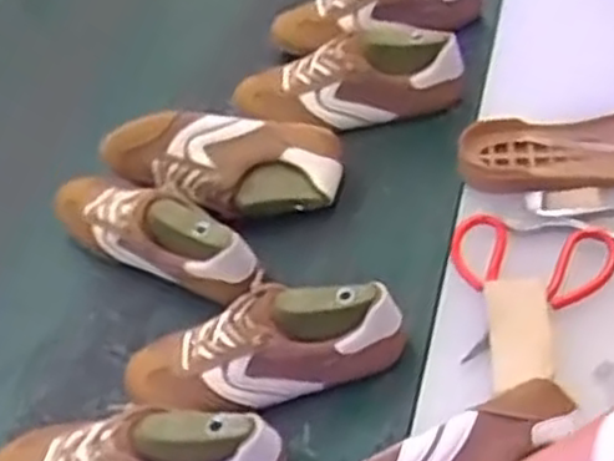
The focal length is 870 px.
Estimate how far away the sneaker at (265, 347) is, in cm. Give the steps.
Edge pixels: (125, 394), (400, 307)
Real size parallel to the image plane ~ 26.1 cm
Size in the image = sqrt((400 - 125)**2 + (394 - 307)**2) = 288 px
Depth = focal length * real size / size in the image = 870 * 26.1 / 288 = 78.8 cm
